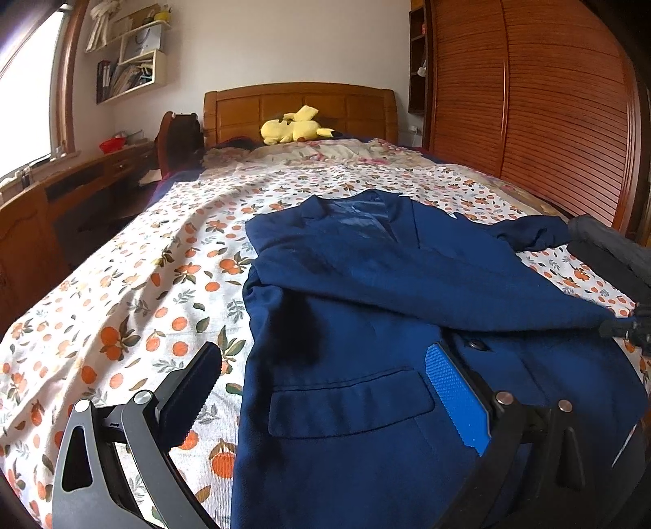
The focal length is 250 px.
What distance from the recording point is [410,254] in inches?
13.80

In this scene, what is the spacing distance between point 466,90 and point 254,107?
144.0 centimetres

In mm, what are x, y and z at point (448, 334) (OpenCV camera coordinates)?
(122, 60, 219)

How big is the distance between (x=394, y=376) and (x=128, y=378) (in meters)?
0.26

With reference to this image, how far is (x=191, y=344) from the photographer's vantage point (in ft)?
0.78

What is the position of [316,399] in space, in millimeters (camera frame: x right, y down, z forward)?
(-6, 101, 182)

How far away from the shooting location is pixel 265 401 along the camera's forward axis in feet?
0.57

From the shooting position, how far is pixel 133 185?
1.16 metres

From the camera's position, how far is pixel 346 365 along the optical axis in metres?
0.21

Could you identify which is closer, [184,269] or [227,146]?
[184,269]

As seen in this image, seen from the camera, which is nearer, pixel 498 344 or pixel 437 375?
pixel 437 375

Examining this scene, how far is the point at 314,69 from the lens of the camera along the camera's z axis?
1.47 metres

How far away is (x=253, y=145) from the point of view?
145.9 centimetres

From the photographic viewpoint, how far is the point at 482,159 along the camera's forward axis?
1058 mm

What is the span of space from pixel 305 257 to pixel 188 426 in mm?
282

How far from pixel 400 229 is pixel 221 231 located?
13.83 inches

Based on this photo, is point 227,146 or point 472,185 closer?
point 472,185
